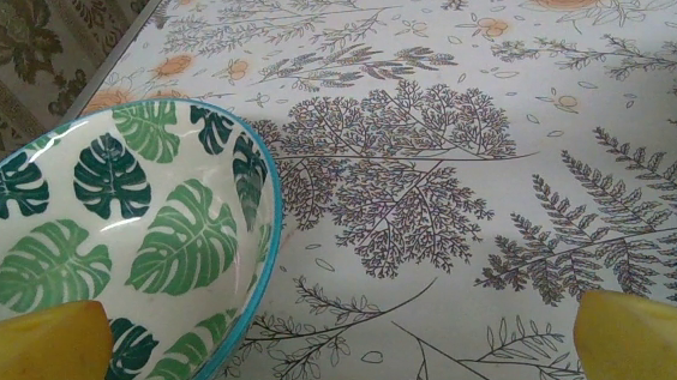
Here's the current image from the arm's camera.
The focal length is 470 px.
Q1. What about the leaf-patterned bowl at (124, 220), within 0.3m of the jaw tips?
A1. Yes

